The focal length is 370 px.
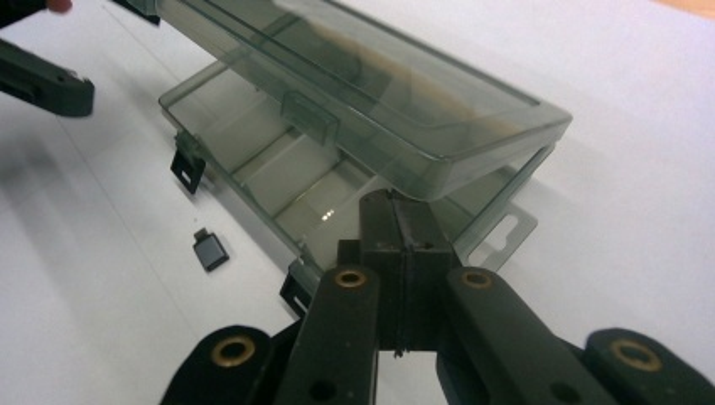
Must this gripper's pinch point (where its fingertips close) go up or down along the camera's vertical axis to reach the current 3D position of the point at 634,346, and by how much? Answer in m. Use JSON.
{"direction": "down", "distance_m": 0.016}

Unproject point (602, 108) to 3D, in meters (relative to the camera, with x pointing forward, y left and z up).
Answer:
(0.238, -0.161, 0.061)

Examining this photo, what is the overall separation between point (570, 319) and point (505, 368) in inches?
6.03

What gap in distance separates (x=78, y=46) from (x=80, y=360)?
30.3 cm

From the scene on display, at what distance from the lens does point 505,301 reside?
65mm

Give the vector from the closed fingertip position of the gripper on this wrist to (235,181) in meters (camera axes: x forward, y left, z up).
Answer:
(0.077, 0.072, 0.017)

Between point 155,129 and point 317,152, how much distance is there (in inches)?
5.81

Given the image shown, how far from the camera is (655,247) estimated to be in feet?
0.617

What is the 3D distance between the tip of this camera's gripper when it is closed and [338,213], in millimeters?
60

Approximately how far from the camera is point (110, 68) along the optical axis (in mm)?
324

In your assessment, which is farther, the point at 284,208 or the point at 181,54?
the point at 181,54

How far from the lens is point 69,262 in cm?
22.5

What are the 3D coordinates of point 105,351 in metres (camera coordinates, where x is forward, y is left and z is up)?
(0.194, 0.134, -0.080)

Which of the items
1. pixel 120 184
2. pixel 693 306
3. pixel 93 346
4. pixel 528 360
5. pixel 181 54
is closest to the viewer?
pixel 528 360

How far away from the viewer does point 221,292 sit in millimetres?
203

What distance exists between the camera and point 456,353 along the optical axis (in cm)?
7.0

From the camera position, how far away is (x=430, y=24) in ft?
0.991

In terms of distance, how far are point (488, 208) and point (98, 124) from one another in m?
0.299

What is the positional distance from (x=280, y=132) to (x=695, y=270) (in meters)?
0.245

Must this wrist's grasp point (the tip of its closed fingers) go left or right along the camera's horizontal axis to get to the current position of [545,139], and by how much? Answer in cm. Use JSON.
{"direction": "right", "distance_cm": 7.9}

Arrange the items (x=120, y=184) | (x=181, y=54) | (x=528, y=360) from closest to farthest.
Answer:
(x=528, y=360) → (x=120, y=184) → (x=181, y=54)

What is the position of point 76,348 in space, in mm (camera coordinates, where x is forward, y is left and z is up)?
(197, 152, -79)

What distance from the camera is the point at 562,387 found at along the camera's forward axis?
0.048m

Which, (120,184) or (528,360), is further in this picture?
(120,184)

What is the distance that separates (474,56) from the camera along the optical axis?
276mm

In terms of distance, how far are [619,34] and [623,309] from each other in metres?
0.212

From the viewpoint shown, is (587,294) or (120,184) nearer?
(587,294)
